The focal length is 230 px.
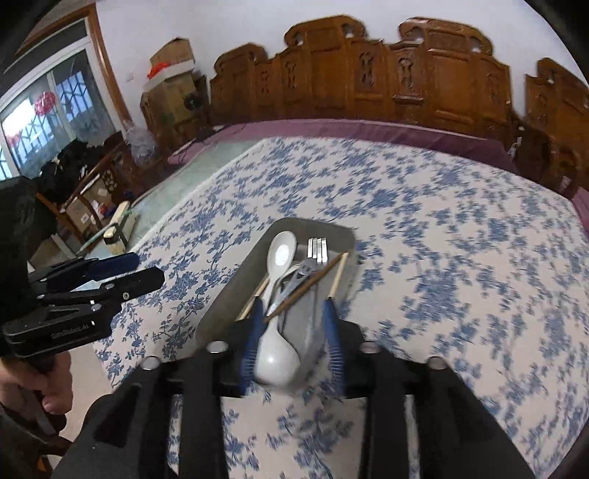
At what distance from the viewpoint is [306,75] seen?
1.08 metres

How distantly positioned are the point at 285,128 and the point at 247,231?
99.5 cm

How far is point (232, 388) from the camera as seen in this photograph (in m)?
0.06

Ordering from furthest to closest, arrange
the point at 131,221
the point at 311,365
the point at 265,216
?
the point at 131,221 → the point at 265,216 → the point at 311,365

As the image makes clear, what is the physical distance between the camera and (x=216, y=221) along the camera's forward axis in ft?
1.48

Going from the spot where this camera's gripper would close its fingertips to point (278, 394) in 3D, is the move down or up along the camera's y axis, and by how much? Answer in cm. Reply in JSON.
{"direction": "down", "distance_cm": 11.9}

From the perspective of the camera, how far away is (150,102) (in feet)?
4.23

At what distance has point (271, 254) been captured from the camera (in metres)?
0.30

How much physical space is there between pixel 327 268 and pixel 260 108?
59.12 inches

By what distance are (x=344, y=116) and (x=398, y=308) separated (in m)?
1.21

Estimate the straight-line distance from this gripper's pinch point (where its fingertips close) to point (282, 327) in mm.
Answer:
145

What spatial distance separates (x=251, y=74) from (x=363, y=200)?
1.49 metres

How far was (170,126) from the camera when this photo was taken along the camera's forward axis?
1.40 metres

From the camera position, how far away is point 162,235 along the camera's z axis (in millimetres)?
467

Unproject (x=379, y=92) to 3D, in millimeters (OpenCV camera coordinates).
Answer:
(457, -827, 931)

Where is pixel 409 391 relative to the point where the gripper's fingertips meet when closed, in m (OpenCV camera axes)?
(0.037, 0.011, -0.072)

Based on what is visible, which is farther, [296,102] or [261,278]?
[296,102]

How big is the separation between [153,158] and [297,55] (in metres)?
1.30

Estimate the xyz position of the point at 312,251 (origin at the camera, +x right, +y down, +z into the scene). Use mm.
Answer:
(27, 4, 321)

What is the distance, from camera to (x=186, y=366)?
0.209 feet

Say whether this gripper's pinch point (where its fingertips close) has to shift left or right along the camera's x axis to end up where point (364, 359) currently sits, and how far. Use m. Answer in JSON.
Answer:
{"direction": "right", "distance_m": 0.024}

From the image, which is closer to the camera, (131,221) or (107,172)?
(131,221)

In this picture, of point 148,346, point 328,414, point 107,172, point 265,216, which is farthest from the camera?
point 107,172

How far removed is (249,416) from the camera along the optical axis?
0.19 m

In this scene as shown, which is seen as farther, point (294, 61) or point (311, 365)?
point (294, 61)

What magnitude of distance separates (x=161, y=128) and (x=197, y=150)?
22.98 inches

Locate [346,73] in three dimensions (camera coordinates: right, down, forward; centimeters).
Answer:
(29.5, -97.5, 95.8)
